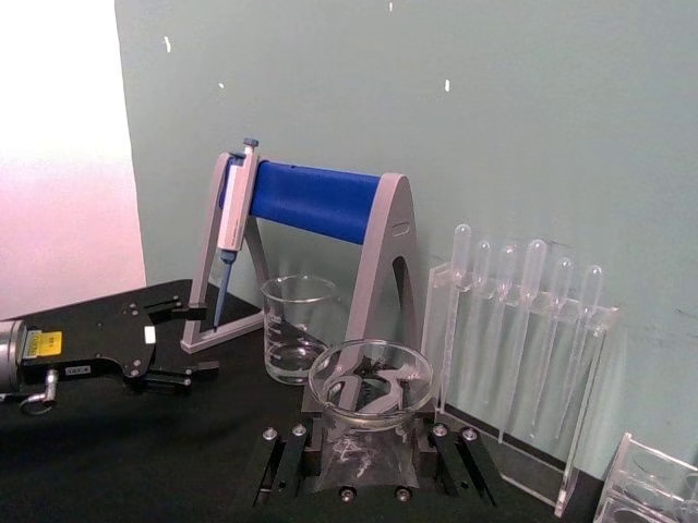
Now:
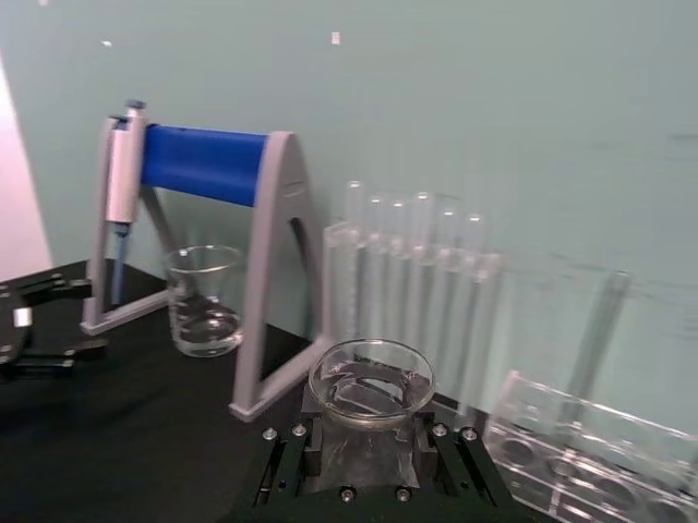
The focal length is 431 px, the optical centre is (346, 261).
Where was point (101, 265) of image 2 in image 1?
[205, 288]
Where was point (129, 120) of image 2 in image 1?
[245, 156]
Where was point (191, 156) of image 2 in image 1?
[300, 192]
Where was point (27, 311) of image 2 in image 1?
[153, 329]
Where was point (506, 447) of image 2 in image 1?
[618, 517]
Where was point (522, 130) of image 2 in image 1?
[651, 180]
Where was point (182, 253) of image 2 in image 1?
[279, 281]
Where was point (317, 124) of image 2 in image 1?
[422, 166]
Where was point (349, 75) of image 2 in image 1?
[460, 120]
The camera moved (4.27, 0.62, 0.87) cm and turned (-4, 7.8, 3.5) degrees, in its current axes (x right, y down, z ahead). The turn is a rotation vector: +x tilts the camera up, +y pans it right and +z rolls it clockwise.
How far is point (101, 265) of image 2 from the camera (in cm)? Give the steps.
Same point in image 1: (205, 288)
Lens distortion: small
Without the rotation = (205, 288) rotated by (4, -7.8, -3.5) degrees = (138, 269)
Shift in x = 138 - 101 = 37 px
Pixels from centre = 138 - 346 = -208 px
Depth = (focal length * move right - pixels from centre * move ahead) / shift = (431 * 4.27 - (-208) * 0.87) / 37 = (1840.37 - (-180.96)) / 37 = 2021.33 / 37 = 54.6 cm
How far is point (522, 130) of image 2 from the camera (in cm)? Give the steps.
Same point in image 1: (651, 180)
Lens distortion: small
Without the rotation = (651, 180) rotated by (4, -7.8, -3.5) degrees = (568, 140)
Shift in x = 568 - 522 = 46 px
Pixels from centre = 568 - 346 = 222 px
Depth = (focal length * move right - pixels from centre * move ahead) / shift = (431 * 4.27 - 222 * 0.87) / 46 = (1840.37 - 193.14) / 46 = 1647.23 / 46 = 35.8 cm
